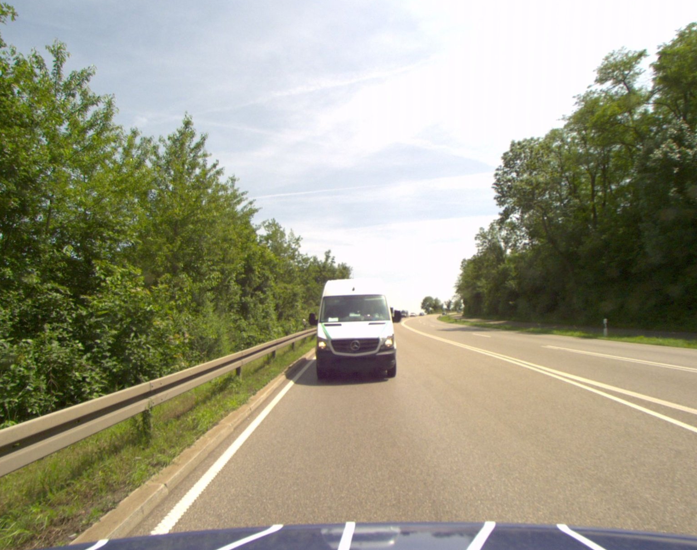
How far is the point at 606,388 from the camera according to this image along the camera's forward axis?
8185mm

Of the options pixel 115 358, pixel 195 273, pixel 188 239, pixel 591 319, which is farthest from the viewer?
pixel 591 319

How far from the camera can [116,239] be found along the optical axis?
9026 millimetres

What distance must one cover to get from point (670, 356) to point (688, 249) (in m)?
15.1

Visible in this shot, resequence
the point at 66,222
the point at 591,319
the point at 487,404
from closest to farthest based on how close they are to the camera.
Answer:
the point at 487,404, the point at 66,222, the point at 591,319

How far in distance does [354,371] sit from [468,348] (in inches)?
403

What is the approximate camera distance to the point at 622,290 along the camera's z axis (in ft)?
103

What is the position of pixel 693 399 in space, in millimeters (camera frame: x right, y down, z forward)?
(6080, 2203, 7038)

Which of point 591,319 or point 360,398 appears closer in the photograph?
point 360,398

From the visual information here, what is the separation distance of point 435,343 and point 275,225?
21686 mm

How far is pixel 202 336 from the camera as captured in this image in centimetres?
1115

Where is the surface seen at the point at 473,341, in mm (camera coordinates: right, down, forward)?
(6718, 3622, 21826)

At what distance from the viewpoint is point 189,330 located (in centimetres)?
1125

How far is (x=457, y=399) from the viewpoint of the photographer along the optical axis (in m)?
7.56

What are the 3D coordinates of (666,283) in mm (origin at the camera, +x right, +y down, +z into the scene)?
(21077, 653, 27276)

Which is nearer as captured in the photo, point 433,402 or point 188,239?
point 433,402

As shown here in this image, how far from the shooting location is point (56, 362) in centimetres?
623

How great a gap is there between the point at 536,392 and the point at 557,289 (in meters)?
40.7

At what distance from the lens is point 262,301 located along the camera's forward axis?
22.0m

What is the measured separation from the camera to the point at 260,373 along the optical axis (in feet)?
37.2

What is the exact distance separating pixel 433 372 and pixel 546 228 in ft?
118

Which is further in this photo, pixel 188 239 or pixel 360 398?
pixel 188 239

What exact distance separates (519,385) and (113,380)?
27.2 feet
